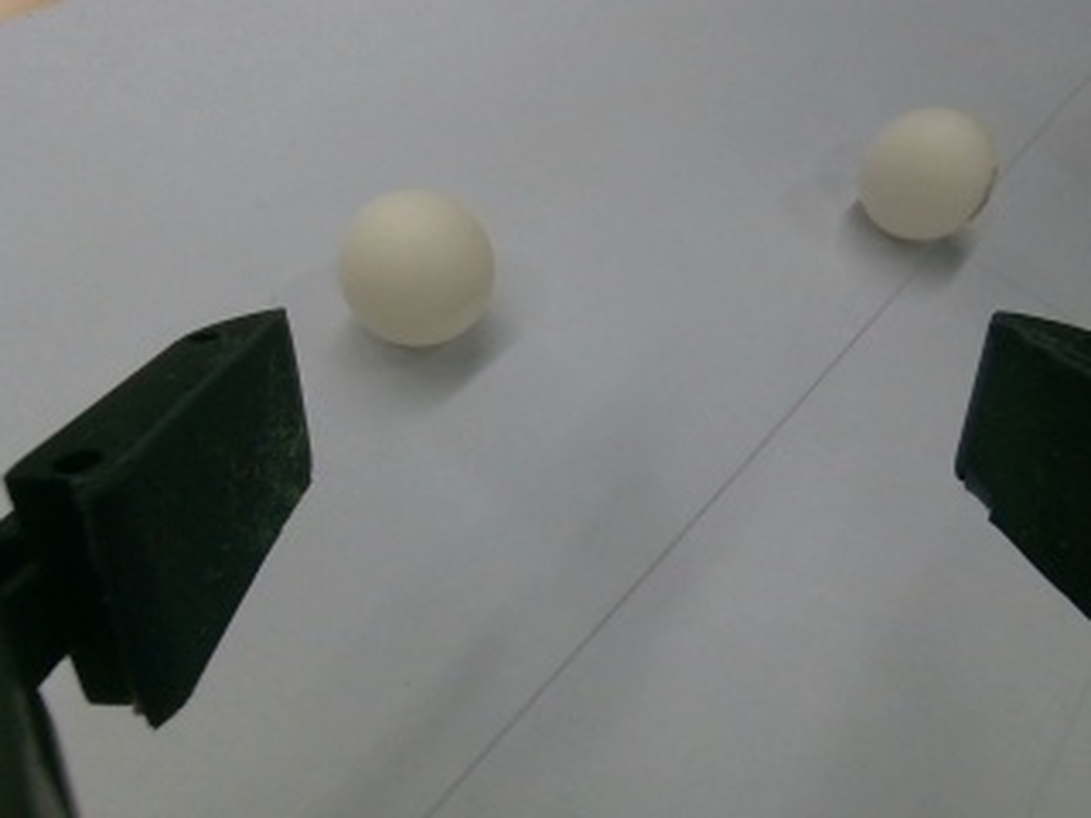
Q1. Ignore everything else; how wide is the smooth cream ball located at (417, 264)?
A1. About 1.4 in

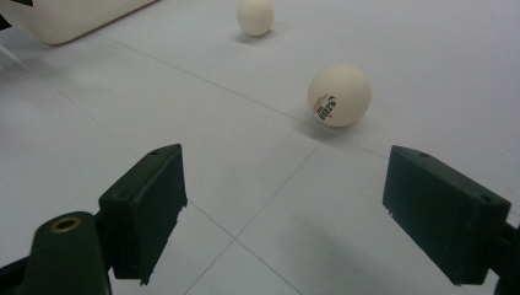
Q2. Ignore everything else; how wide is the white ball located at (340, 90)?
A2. About 1.5 in

